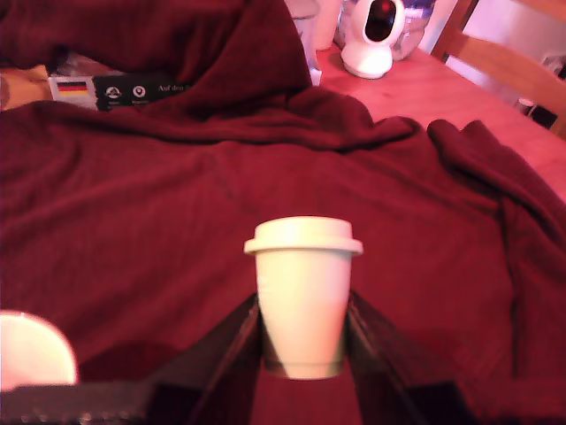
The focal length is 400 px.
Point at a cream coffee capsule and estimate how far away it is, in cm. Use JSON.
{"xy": [303, 297], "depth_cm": 10.5}
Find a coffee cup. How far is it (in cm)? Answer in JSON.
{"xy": [31, 350], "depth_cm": 19.7}
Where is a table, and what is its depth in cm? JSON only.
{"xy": [159, 221], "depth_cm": 34.2}
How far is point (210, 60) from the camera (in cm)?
42.3
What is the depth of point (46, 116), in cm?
40.1
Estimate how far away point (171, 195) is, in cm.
36.6
